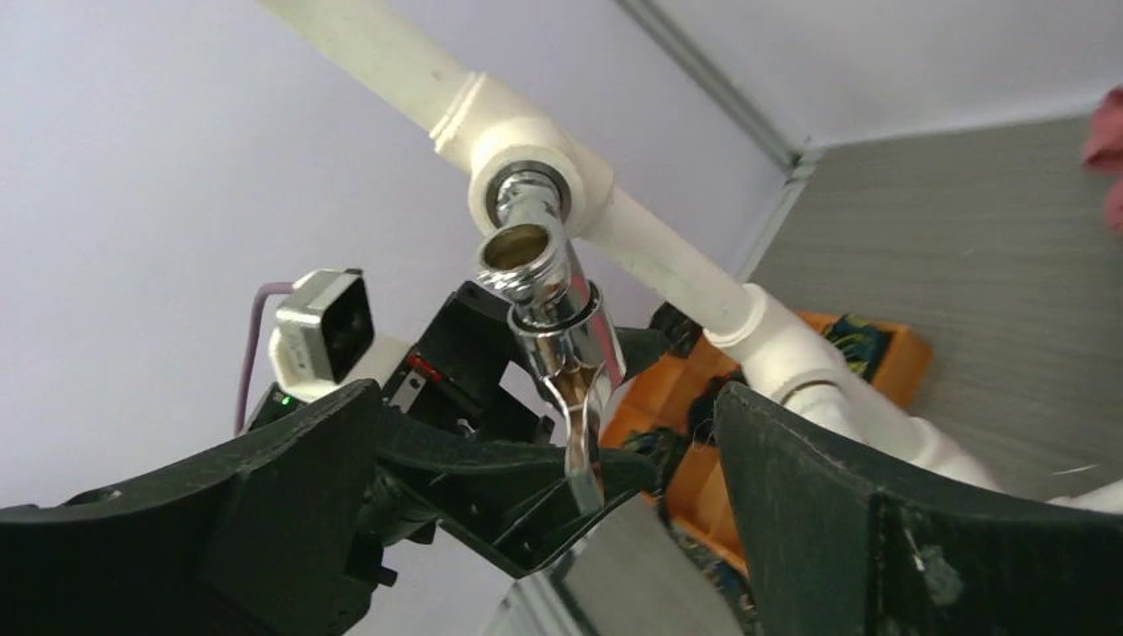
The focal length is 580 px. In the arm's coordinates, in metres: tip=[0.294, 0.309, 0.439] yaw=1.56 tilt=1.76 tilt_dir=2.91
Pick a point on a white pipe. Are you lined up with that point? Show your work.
White pipe: pixel (633, 237)
Spot straight below the gripper: below the image
Error right in the image ≈ 0.024 m
Error up in the image ≈ 0.094 m
Image right, in the arm's axes = (cos(yaw), sin(yaw)) = (cos(1.56), sin(1.56)) = (0.011, 1.000)
Image up, in the arm's axes = (-sin(yaw), cos(yaw)) = (-1.000, 0.011)
Move = error right · image right + error up · image up = 0.024 · (0.011, 1.000) + 0.094 · (-1.000, 0.011) = (-0.094, 0.025) m
Goal = tip + move = (0.294, 0.309) + (-0.094, 0.025) = (0.200, 0.334) m
Distance to move = √((-0.094)² + 0.025²) = 0.097 m
Lined up (within 0.02 m)? 0.097 ≥ 0.02, so no
